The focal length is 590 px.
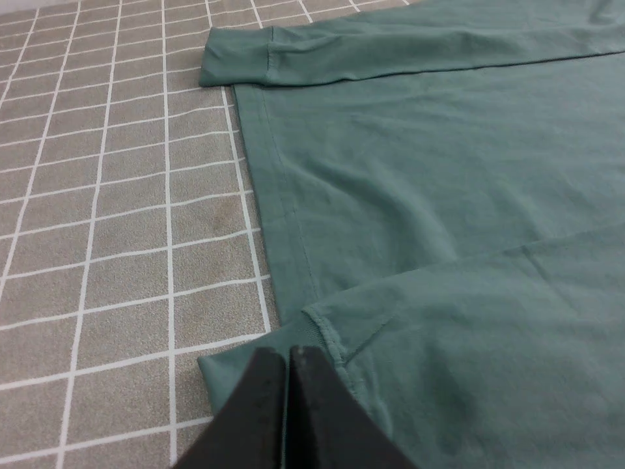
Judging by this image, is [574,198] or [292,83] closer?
[574,198]

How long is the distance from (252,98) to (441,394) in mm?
295

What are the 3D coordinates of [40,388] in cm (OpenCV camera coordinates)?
(-12.7, 7.2, 26.9)

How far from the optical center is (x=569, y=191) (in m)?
0.350

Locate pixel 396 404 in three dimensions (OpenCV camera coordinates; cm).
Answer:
(3.5, 7.2, 25.2)

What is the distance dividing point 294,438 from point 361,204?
26.1cm

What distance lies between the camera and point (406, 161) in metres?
0.385

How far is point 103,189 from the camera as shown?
0.388m

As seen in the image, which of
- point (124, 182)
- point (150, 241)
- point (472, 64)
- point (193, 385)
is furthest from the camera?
point (472, 64)

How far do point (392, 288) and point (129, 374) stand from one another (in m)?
0.136

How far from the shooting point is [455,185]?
1.189ft

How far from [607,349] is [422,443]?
0.096m

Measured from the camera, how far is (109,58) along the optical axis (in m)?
0.548

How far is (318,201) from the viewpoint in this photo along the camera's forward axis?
361 mm

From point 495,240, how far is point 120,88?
34.2 cm

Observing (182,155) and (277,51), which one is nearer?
(182,155)

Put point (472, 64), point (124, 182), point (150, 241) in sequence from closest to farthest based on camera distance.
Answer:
point (150, 241)
point (124, 182)
point (472, 64)

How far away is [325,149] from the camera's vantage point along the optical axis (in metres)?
0.404

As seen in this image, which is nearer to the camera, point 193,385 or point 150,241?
point 193,385

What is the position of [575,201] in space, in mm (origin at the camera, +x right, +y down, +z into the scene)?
(147, -18, 342)

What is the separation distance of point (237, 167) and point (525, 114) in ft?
0.651

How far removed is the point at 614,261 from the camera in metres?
0.306

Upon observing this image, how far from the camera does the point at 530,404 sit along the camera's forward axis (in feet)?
0.817
